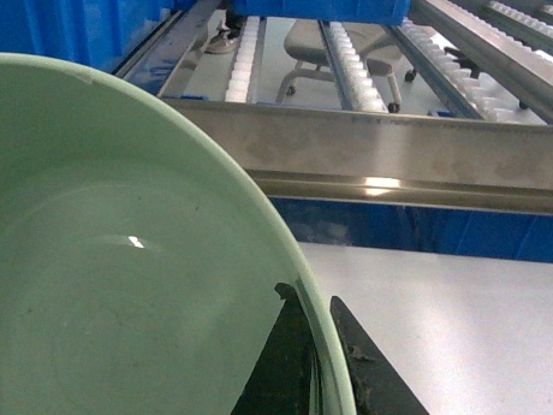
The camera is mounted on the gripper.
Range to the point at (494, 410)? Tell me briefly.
Close to 42.5 cm.
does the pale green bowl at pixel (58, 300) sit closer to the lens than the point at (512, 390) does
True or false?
true
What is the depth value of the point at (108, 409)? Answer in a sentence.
I'd estimate 11.3 cm.
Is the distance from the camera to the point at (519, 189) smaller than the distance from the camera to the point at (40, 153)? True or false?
false
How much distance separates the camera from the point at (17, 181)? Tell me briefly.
Approximately 10.8 cm.
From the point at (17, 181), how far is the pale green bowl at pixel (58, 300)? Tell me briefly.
About 3.0 cm, straight-line.
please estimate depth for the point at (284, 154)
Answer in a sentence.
The point at (284, 154) sits about 45.9 cm away.
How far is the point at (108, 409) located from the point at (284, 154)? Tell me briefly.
Estimated: 36.2 cm.
